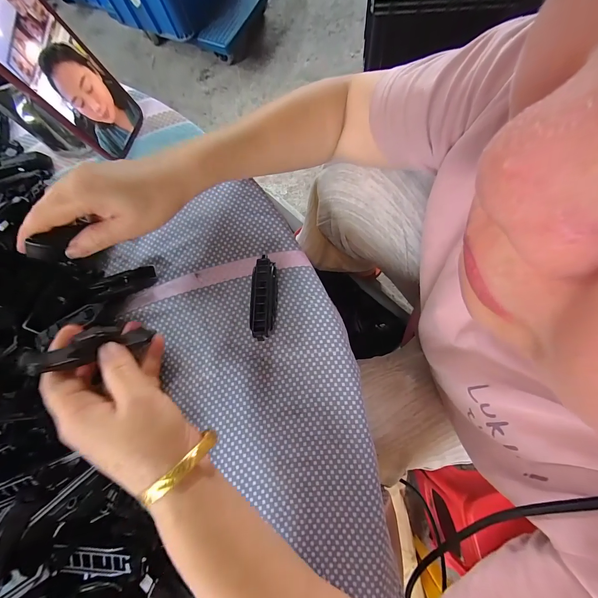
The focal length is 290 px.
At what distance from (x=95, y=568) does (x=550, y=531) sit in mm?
290

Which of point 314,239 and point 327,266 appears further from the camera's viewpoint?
point 327,266

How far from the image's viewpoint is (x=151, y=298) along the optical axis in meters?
0.296

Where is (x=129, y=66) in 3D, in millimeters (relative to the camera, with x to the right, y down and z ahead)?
(-837, -1151, 1467)

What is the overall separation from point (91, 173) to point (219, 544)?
0.272 meters

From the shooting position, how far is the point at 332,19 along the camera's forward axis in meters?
1.467

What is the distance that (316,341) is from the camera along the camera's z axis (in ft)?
0.898

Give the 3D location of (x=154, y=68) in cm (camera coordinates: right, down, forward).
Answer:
(-73.3, -117.3, 150.8)

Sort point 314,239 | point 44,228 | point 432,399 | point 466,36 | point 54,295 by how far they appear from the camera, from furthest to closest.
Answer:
point 466,36
point 314,239
point 432,399
point 54,295
point 44,228

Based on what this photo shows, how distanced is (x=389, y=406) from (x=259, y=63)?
1.715m

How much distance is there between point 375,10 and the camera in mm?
1063

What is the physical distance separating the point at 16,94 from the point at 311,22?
175.8cm

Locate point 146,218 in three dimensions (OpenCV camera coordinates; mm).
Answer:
(-126, -66, 243)

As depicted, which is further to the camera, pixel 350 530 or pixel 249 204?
pixel 249 204

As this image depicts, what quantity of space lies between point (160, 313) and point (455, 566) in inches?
39.92

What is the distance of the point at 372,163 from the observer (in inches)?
12.19

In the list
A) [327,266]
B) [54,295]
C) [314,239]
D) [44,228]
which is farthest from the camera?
[327,266]

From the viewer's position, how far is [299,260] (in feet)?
0.972

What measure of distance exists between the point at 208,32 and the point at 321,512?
177.8cm

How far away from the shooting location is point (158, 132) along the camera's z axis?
35.1cm

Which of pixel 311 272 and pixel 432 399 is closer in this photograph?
pixel 311 272

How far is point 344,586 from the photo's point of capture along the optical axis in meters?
0.224

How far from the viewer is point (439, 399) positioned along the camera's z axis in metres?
0.345
